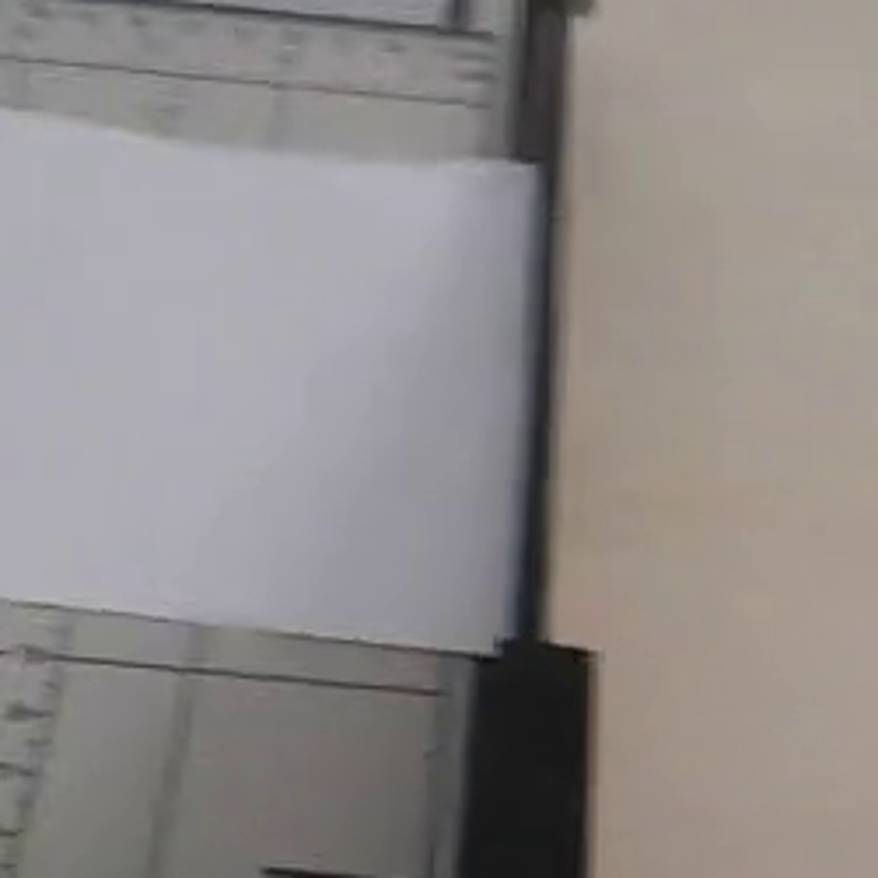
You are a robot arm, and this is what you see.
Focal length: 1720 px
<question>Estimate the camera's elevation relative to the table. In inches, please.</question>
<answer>10.5 inches.</answer>
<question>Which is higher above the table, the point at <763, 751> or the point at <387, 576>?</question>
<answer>The point at <387, 576>.</answer>
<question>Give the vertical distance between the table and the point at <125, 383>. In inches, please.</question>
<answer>1.4 inches.</answer>
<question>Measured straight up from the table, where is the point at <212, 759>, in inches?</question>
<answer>1.4 inches.</answer>
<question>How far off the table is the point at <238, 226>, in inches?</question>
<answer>1.4 inches.</answer>
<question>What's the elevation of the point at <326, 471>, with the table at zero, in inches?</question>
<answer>1.4 inches.</answer>
